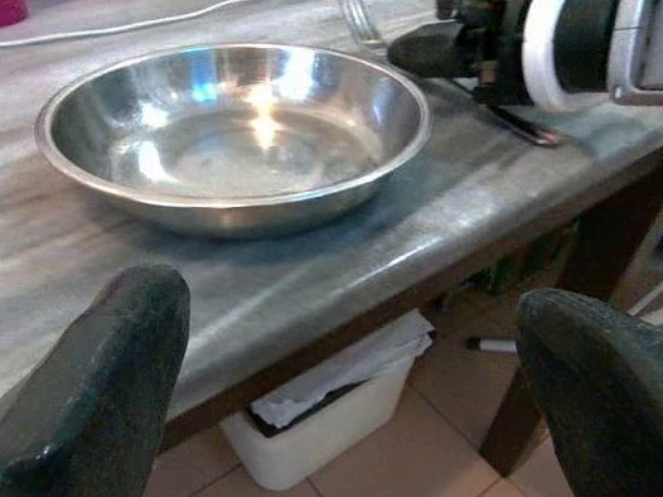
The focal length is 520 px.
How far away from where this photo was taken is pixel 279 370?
0.18m

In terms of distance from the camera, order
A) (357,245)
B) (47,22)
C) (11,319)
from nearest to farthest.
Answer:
1. (11,319)
2. (357,245)
3. (47,22)

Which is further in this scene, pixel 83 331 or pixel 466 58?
pixel 466 58

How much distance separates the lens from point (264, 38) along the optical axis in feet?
1.26

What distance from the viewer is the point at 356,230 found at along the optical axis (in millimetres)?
204

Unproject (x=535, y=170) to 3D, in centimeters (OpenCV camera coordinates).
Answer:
(9.4, -3.6, 24.1)

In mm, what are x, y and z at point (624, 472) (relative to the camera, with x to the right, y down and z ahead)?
(39, 30, 69)

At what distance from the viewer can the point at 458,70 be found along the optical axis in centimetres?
28.5

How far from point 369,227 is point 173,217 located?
76 millimetres

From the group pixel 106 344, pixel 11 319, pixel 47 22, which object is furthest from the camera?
pixel 47 22

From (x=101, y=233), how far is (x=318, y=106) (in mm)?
127

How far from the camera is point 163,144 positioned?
235 millimetres

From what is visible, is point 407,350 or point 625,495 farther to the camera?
point 407,350

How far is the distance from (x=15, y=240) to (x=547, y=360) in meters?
0.19

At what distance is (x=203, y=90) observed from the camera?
257 millimetres

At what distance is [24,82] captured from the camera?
0.31 meters

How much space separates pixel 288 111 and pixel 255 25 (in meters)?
0.18

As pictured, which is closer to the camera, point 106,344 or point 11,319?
point 106,344

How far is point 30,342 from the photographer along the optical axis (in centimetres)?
15.4

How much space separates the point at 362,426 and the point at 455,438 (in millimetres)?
180

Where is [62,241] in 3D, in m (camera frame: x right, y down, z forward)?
(-0.102, -0.003, 0.192)

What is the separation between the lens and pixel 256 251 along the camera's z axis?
19.1cm

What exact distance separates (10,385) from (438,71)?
256mm
